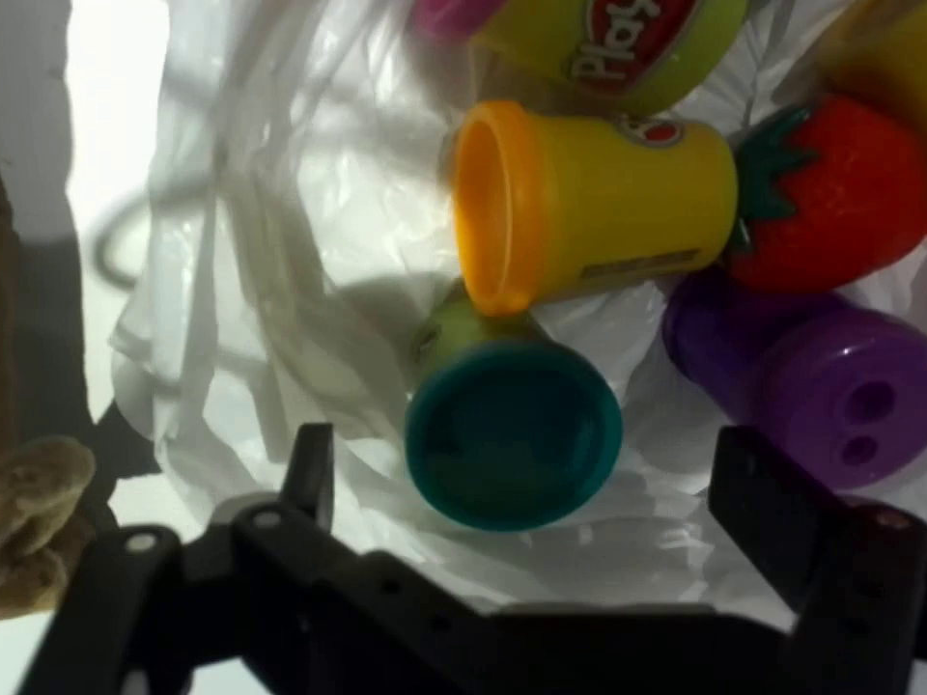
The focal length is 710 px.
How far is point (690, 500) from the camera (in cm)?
23.4
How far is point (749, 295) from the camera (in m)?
0.18
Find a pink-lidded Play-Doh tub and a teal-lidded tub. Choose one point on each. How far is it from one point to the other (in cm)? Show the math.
Pink-lidded Play-Doh tub: at (631, 44), depth ≈ 14.3 cm
Teal-lidded tub: at (513, 439), depth ≈ 16.7 cm
Offset across the image ≈ 8.5 cm
Depth offset = 16.7 − 14.3 = 2.4 cm
Distance = √(offset across the image² + depth offset²) = √(8.5² + 2.4²) = 8.8 cm
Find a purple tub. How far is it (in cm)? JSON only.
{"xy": [853, 386], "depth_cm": 15.8}
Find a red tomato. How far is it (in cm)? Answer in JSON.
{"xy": [843, 199], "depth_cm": 15.2}
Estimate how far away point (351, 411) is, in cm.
19.6
